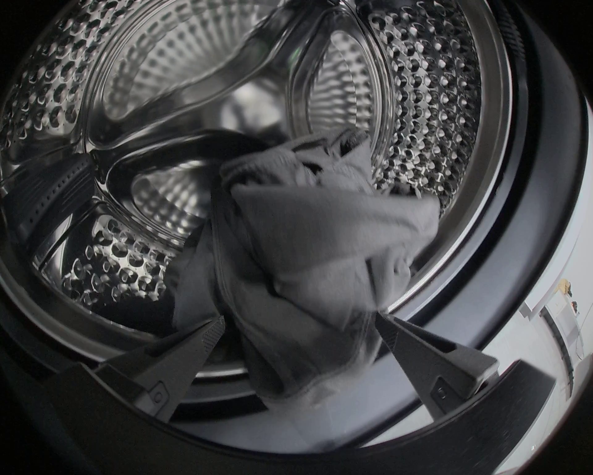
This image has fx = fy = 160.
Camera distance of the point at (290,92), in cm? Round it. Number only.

15

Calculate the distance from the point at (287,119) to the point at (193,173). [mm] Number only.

142

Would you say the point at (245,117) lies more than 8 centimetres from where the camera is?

yes

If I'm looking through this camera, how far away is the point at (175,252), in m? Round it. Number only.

0.24

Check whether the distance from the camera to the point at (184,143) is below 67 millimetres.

no

